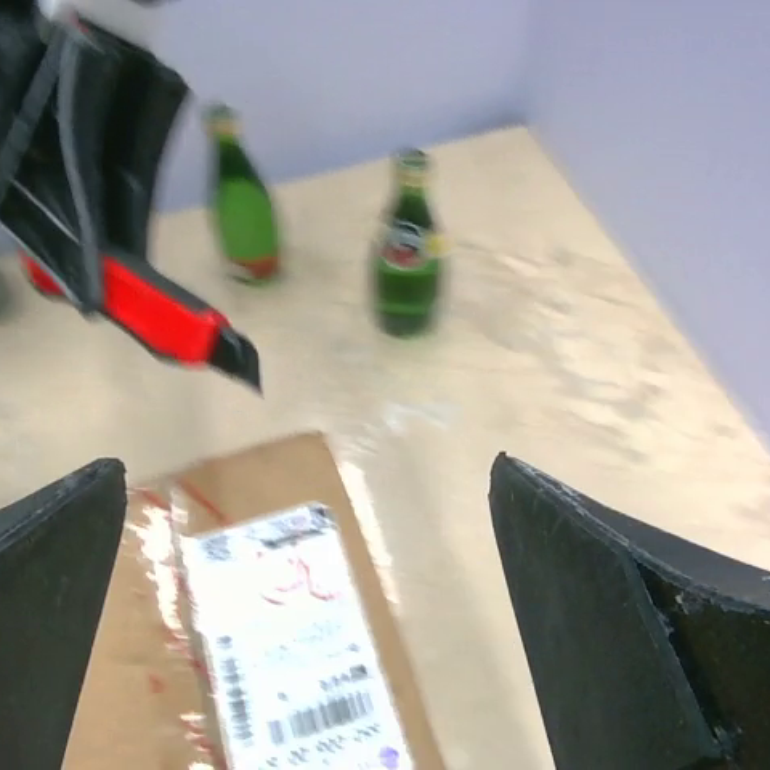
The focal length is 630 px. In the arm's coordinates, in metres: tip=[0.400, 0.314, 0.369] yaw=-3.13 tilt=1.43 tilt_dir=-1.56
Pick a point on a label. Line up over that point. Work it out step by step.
Label: at (302, 690)
Spot straight below the gripper: (320, 629)
Offset right in the image ≈ -0.008 m
Offset up in the image ≈ -0.027 m
Image right, in the arm's axes = (cos(yaw), sin(yaw)) = (cos(-3.13), sin(-3.13)) = (-1.000, -0.012)
Image up, in the arm's axes = (-sin(yaw), cos(yaw)) = (0.012, -1.000)
Move = offset right × image right + offset up × image up = -0.008 × (-1.000, -0.012) + (-0.027) × (0.012, -1.000) = (0.008, 0.027) m
Goal = tip + move = (0.400, 0.314) + (0.008, 0.027) = (0.408, 0.341) m
Length of the move = √(0.008² + 0.027²) = 0.028 m
Lined up to begin with (within 0.02 m)? 0.028 ≥ 0.02, so no
